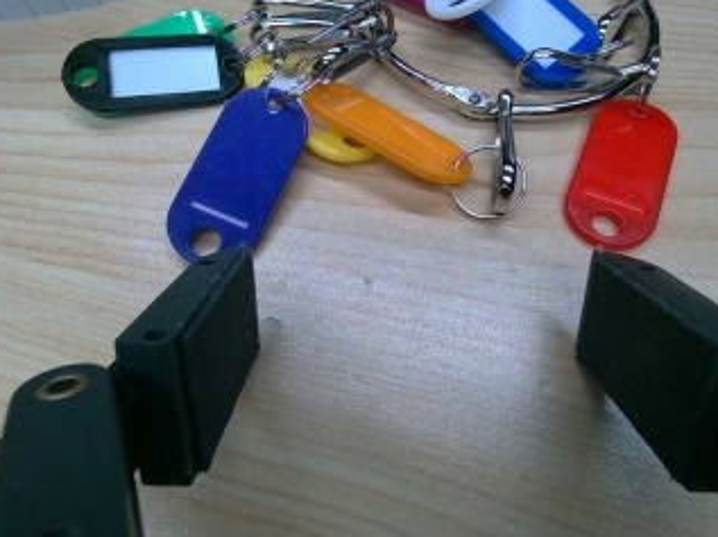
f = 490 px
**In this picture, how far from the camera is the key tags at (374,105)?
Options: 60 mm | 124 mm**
124 mm

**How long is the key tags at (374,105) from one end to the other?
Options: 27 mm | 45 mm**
45 mm

